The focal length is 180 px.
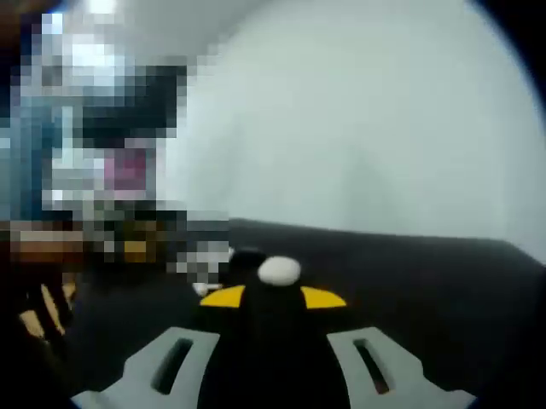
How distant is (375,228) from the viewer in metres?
0.513

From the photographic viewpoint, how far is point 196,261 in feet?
0.898

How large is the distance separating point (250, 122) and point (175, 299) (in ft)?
2.768

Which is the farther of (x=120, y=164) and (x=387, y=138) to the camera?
(x=120, y=164)

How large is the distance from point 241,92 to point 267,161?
0.463 m

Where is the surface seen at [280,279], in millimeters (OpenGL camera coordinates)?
(8, -87, -204)

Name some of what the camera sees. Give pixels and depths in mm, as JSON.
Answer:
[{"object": "white case", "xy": [279, 269], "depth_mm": 213}]

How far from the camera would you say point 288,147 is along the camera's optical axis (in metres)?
0.704

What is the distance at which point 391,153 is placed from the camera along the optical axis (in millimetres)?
462

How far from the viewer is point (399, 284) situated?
0.179 metres

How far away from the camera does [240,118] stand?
0.862 metres

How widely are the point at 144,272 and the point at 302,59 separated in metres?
0.930

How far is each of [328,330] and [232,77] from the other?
1.208 meters

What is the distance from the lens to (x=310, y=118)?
2.061 feet

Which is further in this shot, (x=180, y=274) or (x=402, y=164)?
(x=402, y=164)

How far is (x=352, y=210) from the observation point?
22.14 inches

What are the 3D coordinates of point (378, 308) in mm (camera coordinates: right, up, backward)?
(107, -105, -138)

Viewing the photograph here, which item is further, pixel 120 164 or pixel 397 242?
pixel 120 164
